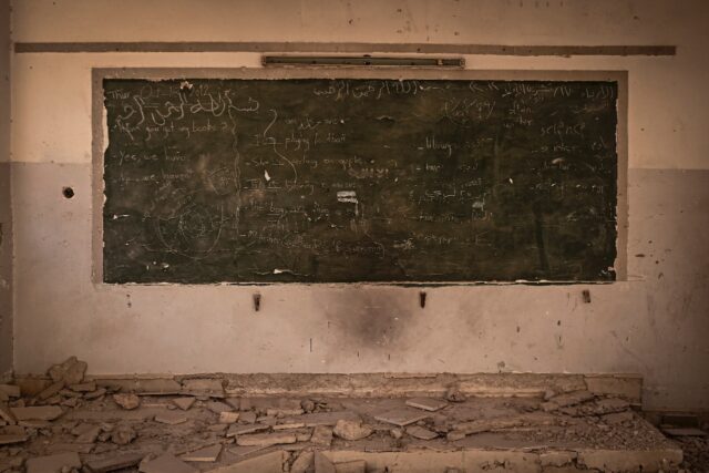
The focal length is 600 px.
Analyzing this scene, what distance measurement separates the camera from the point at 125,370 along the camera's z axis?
492 centimetres

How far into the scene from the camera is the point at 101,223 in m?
4.86

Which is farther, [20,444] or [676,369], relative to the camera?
[676,369]

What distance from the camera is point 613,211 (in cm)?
493

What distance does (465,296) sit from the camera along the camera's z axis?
4.94 metres

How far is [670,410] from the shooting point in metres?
4.98

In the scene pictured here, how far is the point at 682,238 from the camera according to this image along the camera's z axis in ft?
16.1

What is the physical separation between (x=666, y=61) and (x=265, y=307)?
381 centimetres

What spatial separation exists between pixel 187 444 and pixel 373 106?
288 cm

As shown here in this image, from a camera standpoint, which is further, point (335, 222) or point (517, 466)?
point (335, 222)

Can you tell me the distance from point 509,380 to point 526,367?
0.60 feet

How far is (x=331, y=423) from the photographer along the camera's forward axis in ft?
14.4

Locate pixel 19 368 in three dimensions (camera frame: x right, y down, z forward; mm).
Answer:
(-2716, 1069, 4883)

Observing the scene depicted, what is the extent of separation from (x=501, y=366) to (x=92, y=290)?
339 centimetres

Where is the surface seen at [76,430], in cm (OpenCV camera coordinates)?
(-197, 138, 429)

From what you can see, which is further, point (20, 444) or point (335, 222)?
point (335, 222)

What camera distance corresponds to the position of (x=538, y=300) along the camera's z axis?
4.95 meters

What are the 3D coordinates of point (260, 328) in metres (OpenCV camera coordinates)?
(-0.76, 0.75, 4.92)

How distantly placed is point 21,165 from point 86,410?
6.59 feet

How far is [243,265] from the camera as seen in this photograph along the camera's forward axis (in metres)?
4.89

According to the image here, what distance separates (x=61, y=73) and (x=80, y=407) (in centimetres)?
263
